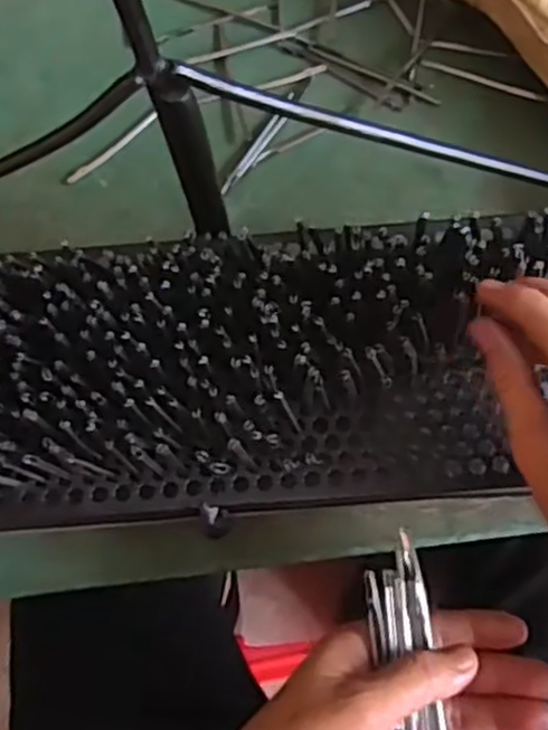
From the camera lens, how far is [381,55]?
544 mm

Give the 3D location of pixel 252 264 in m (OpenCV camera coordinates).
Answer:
(-0.011, -0.051, 0.385)

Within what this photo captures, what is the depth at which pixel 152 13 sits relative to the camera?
558 mm

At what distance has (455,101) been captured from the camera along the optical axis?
1.751 ft

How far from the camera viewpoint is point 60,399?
1.217ft

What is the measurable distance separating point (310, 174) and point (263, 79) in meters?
0.079

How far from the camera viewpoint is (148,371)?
0.371 metres

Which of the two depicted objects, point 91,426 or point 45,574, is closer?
point 91,426

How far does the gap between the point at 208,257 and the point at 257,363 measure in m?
0.060

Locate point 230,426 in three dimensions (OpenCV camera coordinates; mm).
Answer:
(-20, 26, 369)

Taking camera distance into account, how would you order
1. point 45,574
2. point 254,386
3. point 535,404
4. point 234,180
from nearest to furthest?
point 535,404, point 254,386, point 45,574, point 234,180

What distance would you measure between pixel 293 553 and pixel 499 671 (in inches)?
5.14

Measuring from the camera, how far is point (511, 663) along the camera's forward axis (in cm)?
38.1

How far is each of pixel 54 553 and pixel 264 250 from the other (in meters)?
0.216

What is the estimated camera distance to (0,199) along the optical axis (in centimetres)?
52.7

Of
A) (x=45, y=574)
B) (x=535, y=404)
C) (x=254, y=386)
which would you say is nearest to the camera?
(x=535, y=404)

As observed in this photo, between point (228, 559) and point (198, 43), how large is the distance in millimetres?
355

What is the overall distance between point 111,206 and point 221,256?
0.178m

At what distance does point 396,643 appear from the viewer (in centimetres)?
37.4

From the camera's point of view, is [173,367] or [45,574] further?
[45,574]

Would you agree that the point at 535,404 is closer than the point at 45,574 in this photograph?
Yes

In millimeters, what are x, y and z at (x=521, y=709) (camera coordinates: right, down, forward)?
(110, 150, 375)

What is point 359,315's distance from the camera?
1.229 feet
